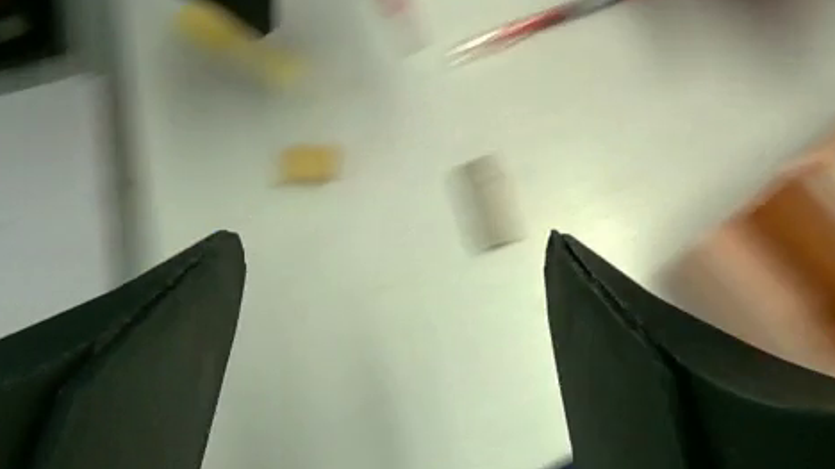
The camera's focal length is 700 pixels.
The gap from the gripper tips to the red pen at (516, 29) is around 33.8 cm.
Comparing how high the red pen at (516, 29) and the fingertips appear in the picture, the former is higher.
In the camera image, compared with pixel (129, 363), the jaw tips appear higher.
